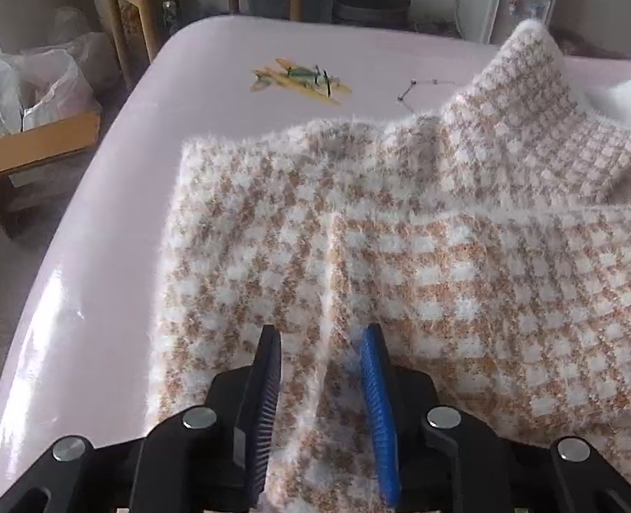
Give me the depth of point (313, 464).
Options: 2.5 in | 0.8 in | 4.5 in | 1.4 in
4.5 in
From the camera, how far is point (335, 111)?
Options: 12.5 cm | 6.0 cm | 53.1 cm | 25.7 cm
25.7 cm
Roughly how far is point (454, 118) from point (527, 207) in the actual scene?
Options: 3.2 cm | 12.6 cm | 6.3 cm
6.3 cm
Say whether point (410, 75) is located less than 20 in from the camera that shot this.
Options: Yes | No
Yes
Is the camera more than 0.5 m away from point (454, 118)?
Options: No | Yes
No
